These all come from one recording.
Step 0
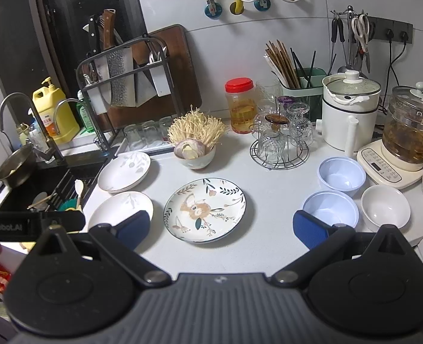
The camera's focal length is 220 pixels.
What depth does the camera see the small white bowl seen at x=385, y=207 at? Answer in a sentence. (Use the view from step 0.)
The small white bowl seen at x=385, y=207 appears at a camera distance of 37.8 centimetres.
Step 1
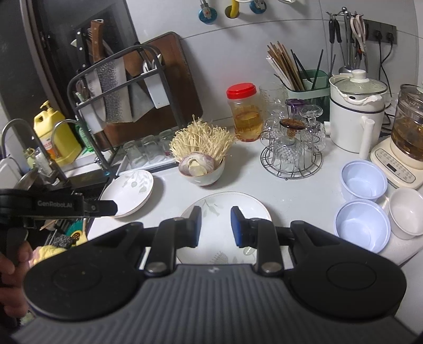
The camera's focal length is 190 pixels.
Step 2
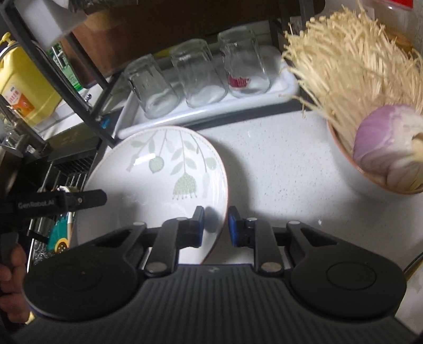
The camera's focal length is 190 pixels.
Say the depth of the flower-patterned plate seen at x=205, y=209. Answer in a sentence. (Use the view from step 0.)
From the lens, the flower-patterned plate seen at x=205, y=209 is about 50.4 centimetres away.
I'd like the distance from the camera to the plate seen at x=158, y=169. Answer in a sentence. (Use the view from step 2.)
Seen from the camera, the plate seen at x=158, y=169 lies at a depth of 23.1 centimetres.
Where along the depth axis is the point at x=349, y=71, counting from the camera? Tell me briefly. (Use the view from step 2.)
The depth at the point at x=349, y=71 is 11.1 centimetres.
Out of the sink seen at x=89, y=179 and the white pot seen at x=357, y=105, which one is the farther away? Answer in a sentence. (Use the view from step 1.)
Of the pair the sink seen at x=89, y=179 and the white pot seen at x=357, y=105, the one farther out is the sink.
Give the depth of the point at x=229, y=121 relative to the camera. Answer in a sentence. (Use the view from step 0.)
The distance from the camera to the point at x=229, y=121 is 81.1 centimetres.
